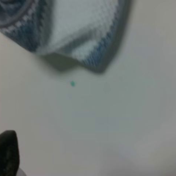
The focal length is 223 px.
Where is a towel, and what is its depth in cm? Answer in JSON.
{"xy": [70, 29], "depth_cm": 28.2}
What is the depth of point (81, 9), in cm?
27.9
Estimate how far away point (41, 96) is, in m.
0.344
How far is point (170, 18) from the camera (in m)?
0.353
